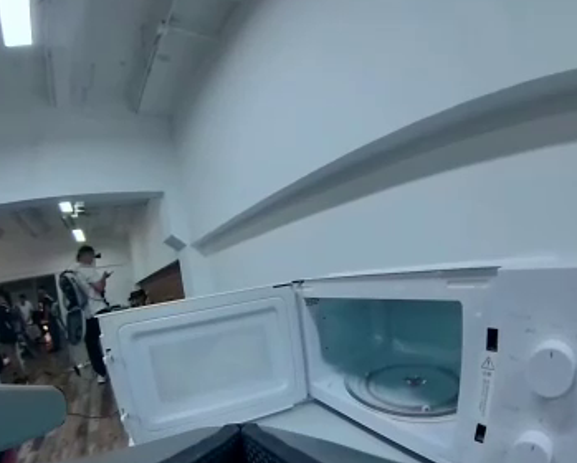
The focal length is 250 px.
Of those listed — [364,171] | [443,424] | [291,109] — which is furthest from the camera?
[291,109]

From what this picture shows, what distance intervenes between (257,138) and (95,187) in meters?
1.812

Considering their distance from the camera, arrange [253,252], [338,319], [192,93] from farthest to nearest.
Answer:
[192,93]
[253,252]
[338,319]

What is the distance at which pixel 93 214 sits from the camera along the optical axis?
4282 mm

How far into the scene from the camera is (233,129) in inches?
71.18

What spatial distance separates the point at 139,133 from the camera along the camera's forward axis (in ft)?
8.565

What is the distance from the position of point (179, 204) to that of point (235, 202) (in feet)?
3.948

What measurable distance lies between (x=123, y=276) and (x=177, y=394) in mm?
5170

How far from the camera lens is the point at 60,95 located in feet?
6.399

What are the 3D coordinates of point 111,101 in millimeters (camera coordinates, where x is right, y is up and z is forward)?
(-1939, 1639, 2461)

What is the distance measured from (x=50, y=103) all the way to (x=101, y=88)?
587mm

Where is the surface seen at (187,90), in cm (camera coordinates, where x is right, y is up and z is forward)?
(-98.5, 153.8, 246.7)

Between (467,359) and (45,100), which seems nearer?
(467,359)

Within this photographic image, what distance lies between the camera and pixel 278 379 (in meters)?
0.414

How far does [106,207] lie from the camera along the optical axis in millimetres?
4489

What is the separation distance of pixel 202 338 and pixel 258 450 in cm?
33.7

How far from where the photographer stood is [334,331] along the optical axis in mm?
511

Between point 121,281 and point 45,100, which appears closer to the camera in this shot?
point 45,100

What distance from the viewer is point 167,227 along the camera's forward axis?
2565mm

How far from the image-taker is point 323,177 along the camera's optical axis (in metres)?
1.344

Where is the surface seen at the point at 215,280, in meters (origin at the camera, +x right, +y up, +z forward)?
(-0.742, -0.486, 2.461)

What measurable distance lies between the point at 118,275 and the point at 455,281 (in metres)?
5.502

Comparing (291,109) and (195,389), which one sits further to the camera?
(291,109)
